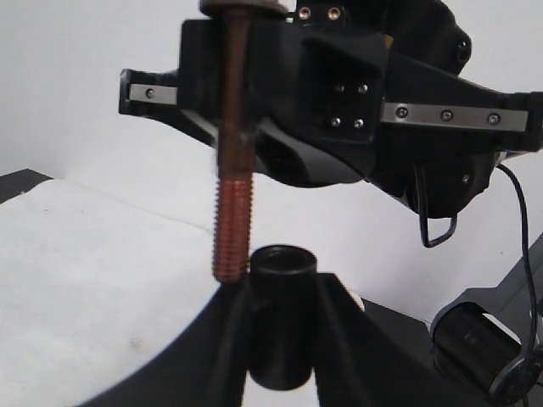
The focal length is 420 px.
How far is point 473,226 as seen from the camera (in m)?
0.68

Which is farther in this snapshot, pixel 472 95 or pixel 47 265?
pixel 47 265

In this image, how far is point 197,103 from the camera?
0.318 ft

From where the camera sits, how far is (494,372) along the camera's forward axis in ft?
1.35

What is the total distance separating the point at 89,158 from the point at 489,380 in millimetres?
674

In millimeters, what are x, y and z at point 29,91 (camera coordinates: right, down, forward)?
(-412, -159, 718)

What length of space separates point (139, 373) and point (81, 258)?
0.56 metres

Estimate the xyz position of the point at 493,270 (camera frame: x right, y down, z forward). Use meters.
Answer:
(0.365, 0.142, 0.699)

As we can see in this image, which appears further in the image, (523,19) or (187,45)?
(523,19)

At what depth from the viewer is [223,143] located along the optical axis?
100mm

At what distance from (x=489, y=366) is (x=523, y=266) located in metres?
0.11

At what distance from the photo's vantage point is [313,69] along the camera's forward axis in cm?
10.9

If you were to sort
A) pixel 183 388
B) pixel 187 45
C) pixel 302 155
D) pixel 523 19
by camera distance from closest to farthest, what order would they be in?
pixel 183 388
pixel 187 45
pixel 302 155
pixel 523 19

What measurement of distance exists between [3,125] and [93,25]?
25.9 cm

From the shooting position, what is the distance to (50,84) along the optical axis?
70.6 cm

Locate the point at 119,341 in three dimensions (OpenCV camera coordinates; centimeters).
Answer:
(-16.4, 16.8, 45.4)

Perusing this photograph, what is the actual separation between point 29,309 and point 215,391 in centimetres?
47.4

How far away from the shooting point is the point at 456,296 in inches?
28.62

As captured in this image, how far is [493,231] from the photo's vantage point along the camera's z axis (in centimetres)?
67.3

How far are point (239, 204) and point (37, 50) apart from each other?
2.390ft

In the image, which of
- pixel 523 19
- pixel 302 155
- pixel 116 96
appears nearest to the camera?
pixel 302 155

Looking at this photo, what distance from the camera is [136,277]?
1.882ft

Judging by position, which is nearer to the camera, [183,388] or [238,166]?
[183,388]
